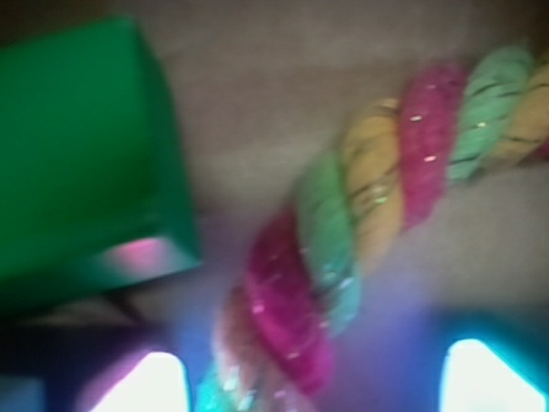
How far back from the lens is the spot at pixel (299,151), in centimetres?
That's 8.8 centimetres.
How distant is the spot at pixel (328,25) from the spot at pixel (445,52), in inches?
1.1 inches or so.
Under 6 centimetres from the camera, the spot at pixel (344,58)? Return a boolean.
false
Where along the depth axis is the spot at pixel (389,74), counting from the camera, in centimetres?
The depth is 8.9 centimetres.
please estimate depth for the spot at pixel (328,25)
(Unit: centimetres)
8.8 centimetres or so.
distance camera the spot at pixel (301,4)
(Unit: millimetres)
Close to 87 millimetres.
